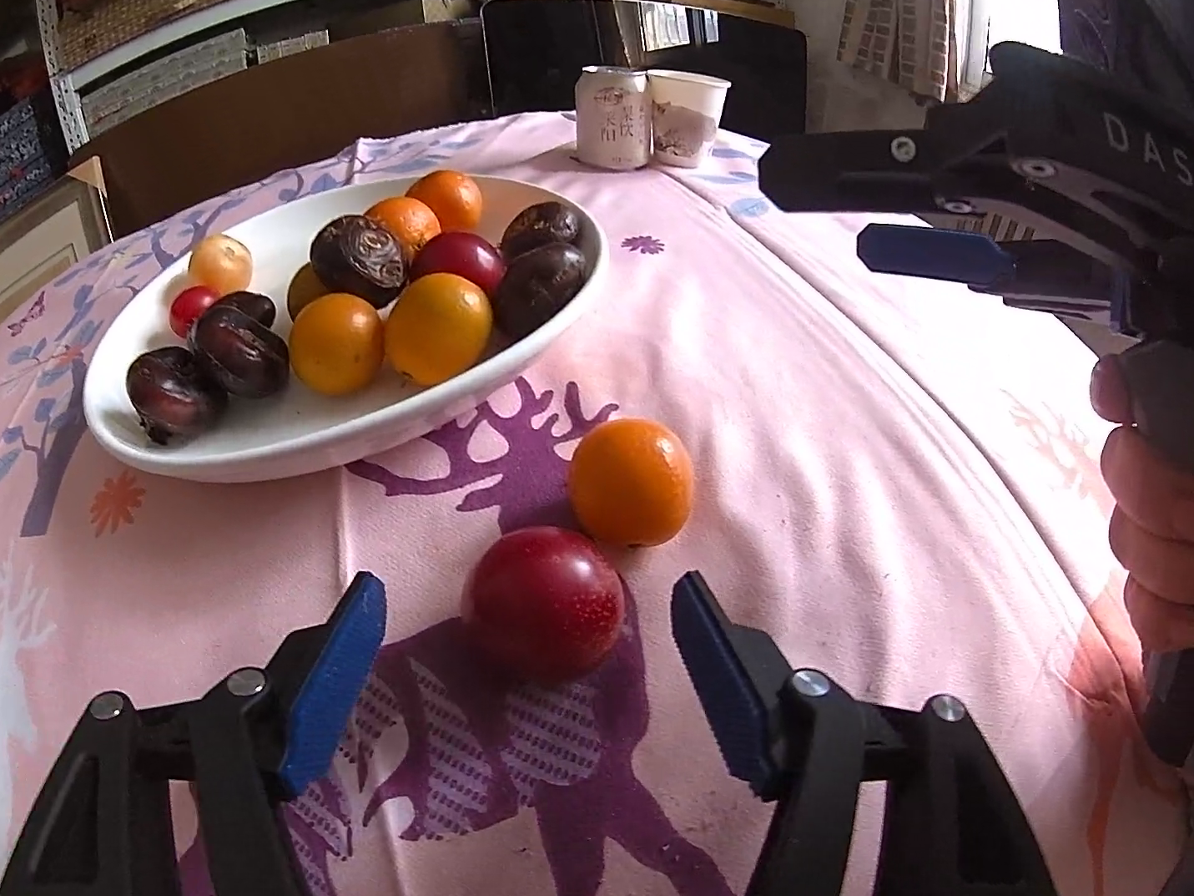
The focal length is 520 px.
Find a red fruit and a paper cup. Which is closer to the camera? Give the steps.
Red fruit: pixel (541, 604), depth ≈ 10.6 cm
Paper cup: pixel (684, 99), depth ≈ 33.6 cm
Comparison: 10.6 < 33.6
Answer: red fruit
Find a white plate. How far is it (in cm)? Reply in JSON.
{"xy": [272, 447], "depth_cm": 12.8}
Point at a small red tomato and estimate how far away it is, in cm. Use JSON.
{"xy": [193, 300], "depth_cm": 21.6}
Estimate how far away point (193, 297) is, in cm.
21.6
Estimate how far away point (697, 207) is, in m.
0.320
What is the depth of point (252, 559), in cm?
14.8
